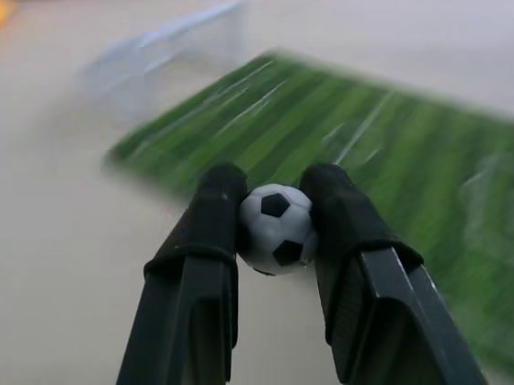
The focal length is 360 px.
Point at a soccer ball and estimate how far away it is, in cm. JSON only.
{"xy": [276, 228], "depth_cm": 7.8}
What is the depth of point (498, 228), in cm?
18.5
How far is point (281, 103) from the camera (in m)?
0.288
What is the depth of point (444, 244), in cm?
17.6
